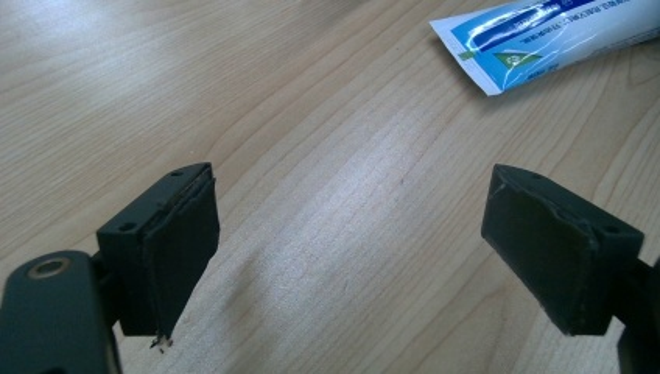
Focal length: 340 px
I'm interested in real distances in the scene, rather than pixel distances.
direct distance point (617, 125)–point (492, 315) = 11.9 centimeters
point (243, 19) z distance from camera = 19.5 centimeters
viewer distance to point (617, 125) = 16.2 centimeters
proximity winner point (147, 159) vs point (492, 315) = Point (492, 315)
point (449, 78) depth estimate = 17.5 centimeters
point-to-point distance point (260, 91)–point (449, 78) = 9.7 centimeters
